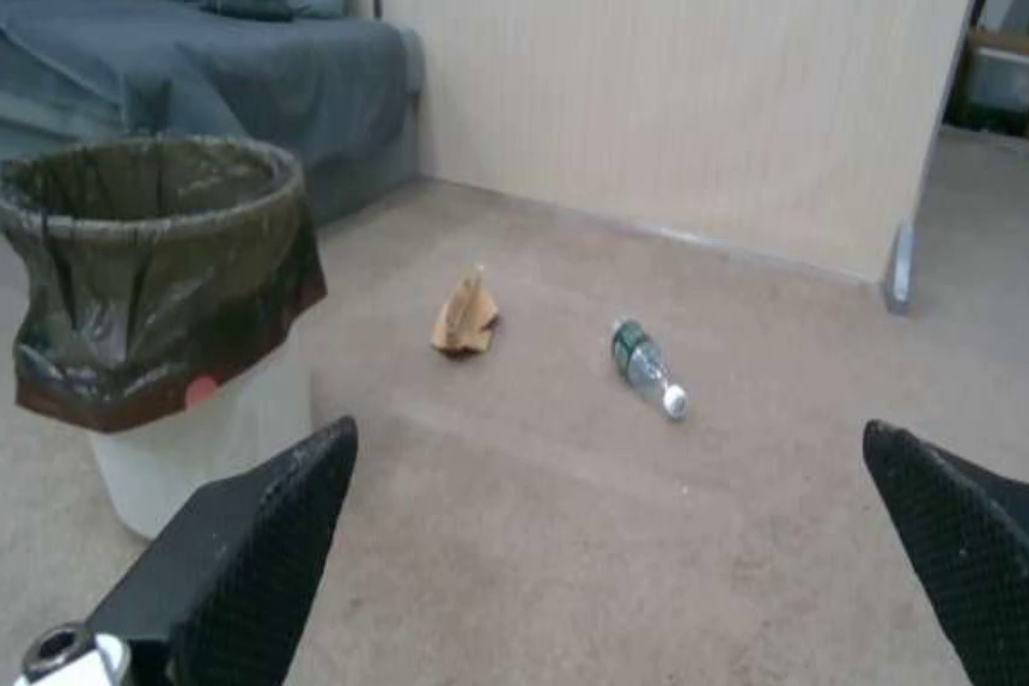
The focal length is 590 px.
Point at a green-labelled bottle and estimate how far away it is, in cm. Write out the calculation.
Pixel: (646, 366)
Endpoints: (616, 323), (674, 421)
Size in pixels = sqrt((674 - 616)**2 + (421 - 323)**2) = 114 px
Real size ~ 15.3 cm
Depth = focal length * real size / size in pixels = 590 * 15.3 / 114 = 79.2 cm
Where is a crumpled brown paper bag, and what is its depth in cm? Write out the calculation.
Pixel: (466, 315)
Endpoints: (444, 304), (495, 321)
Size in pixels = sqrt((495 - 444)**2 + (321 - 304)**2) = 54 px
Real size ~ 8.4 cm
Depth = focal length * real size / size in pixels = 590 * 8.4 / 54 = 91.8 cm
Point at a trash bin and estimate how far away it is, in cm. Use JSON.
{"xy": [163, 313], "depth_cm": 46.0}
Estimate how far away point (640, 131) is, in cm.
137.7
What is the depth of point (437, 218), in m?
1.338
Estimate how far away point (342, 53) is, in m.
1.201
